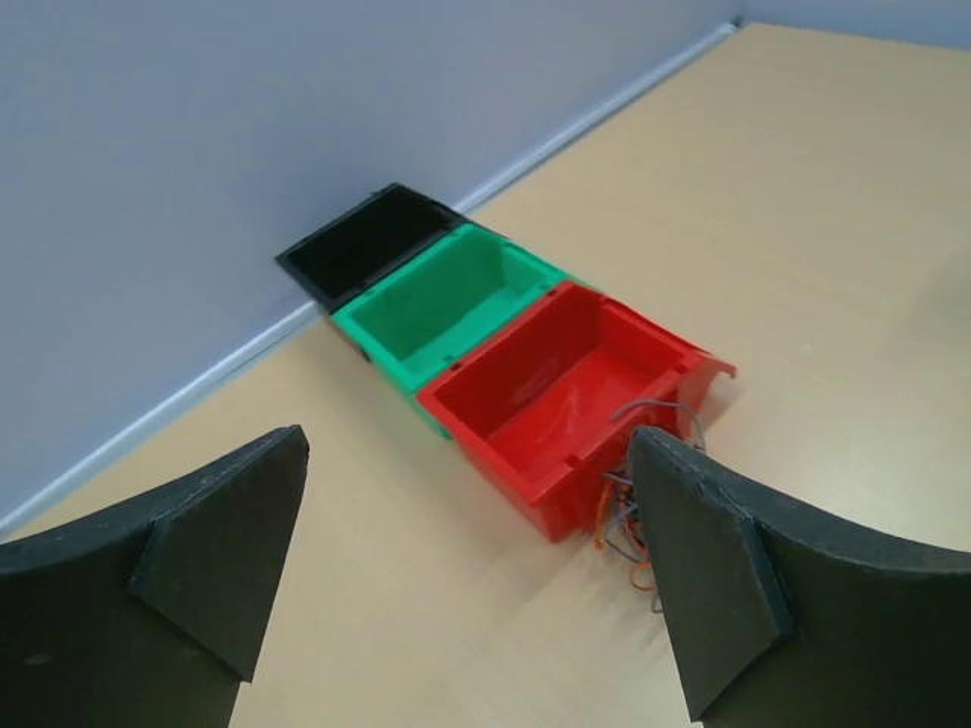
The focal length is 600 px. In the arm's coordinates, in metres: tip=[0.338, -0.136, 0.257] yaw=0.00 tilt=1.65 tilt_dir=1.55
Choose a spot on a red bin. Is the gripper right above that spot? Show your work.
Red bin: at (562, 398)
Spot straight below the gripper: (597, 703)
Offset right in the picture ≈ 0.000 m
Offset up in the picture ≈ 0.211 m
Picture right, in the arm's axes = (cos(yaw), sin(yaw)) = (cos(0.00), sin(0.00)) = (1.000, 0.000)
Picture up, in the arm's axes = (-sin(yaw), cos(yaw)) = (0.000, 1.000)
Move = offset right × picture right + offset up × picture up = 0.000 × (1.000, 0.000) + 0.211 × (0.000, 1.000) = (0.000, 0.211) m
New position = tip + move = (0.338, -0.136) + (0.000, 0.211) = (0.338, 0.075) m
Distance to move = √(0.000² + 0.211²) = 0.211 m
Lined up (within 0.02 m)? 0.211 ≥ 0.02, so no
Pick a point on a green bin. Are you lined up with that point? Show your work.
Green bin: at (442, 304)
Spot straight below the gripper: (597, 703)
Offset right in the picture ≈ -0.091 m
Offset up in the picture ≈ 0.311 m
Picture right, in the arm's axes = (cos(yaw), sin(yaw)) = (cos(0.00), sin(0.00)) = (1.000, 0.000)
Picture up, in the arm's axes = (-sin(yaw), cos(yaw)) = (0.000, 1.000)
Move = offset right × picture right + offset up × picture up = -0.091 × (1.000, 0.000) + 0.311 × (0.000, 1.000) = (-0.091, 0.311) m
New position = tip + move = (0.338, -0.136) + (-0.091, 0.311) = (0.247, 0.175) m
Distance to move = √((-0.091)² + 0.311²) = 0.324 m
Lined up (within 0.02 m)? 0.324 ≥ 0.02, so no
